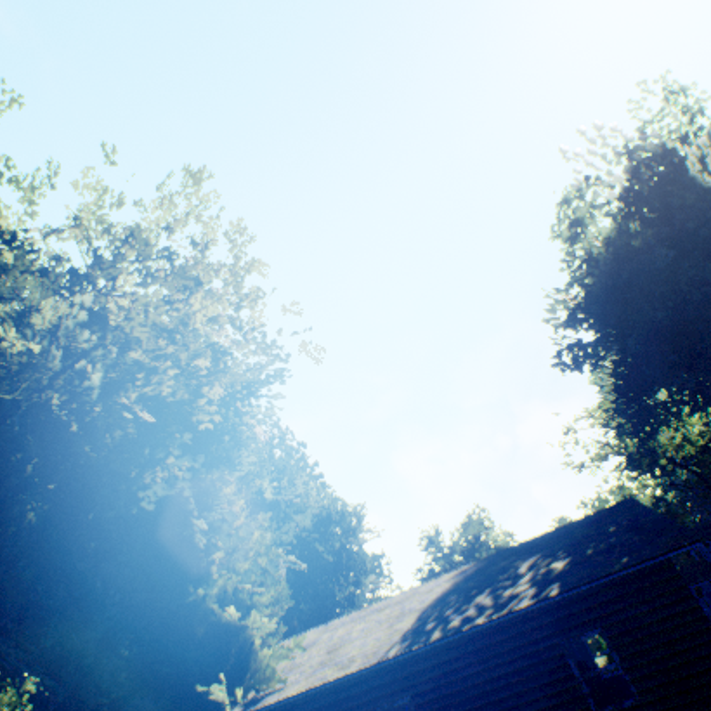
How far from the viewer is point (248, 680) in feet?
51.4

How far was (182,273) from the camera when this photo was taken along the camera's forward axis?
18941 mm

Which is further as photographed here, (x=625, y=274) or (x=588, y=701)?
(x=625, y=274)

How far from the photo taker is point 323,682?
44.6 ft

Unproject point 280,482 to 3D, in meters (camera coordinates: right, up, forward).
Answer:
(-3.95, -6.61, 27.89)

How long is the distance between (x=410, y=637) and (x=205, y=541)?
21.5ft

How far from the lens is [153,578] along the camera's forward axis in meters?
16.5

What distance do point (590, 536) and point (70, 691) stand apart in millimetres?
15637

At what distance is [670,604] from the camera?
1290 cm

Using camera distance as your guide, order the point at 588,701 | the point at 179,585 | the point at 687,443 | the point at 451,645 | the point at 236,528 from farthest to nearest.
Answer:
the point at 687,443 → the point at 236,528 → the point at 179,585 → the point at 451,645 → the point at 588,701

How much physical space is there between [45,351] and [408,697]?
1225 cm

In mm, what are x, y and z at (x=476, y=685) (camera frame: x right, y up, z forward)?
(2941, -8211, 13548)

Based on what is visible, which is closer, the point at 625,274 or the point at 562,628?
the point at 562,628

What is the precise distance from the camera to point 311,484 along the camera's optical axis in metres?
33.5

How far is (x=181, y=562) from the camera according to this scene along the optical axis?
16.3 metres

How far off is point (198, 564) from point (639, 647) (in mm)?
12719

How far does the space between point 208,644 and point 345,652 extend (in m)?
4.28

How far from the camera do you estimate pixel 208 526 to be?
17329 mm

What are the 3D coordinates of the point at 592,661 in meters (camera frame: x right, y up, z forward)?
(8.89, -11.67, 21.18)

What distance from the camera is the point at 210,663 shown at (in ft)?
52.9

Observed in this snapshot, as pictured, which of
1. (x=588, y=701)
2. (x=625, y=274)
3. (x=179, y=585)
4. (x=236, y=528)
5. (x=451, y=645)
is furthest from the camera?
(x=625, y=274)

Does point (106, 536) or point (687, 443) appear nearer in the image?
point (106, 536)

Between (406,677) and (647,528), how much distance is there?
725 cm
